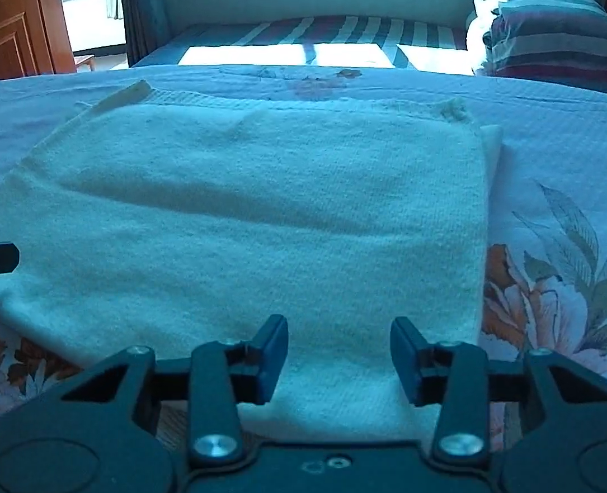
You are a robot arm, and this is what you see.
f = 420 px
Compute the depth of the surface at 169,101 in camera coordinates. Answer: The depth is 368 millimeters.
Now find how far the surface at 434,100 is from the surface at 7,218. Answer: 379 millimeters
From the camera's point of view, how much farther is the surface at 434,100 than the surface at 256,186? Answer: Around 104 millimeters deeper.
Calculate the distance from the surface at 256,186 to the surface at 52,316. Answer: It comes to 144 millimeters.
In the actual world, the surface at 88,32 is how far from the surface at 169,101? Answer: I'd say 3786 millimeters.
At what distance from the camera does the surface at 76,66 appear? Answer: The surface at 76,66 sits about 2520 millimeters away.
